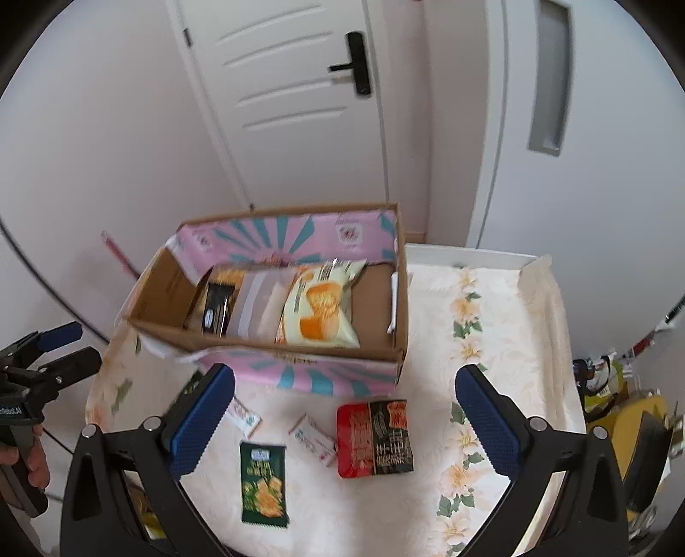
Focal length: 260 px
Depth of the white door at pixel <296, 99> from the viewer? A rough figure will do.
~843 millimetres

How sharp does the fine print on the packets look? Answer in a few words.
Soft and hard to read

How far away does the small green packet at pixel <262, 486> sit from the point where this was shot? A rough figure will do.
~201 millimetres

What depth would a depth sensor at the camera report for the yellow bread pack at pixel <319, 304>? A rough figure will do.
~269 millimetres

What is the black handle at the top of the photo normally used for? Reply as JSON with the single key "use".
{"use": "opening and closing the door"}

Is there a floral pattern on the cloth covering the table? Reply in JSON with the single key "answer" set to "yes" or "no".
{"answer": "yes"}

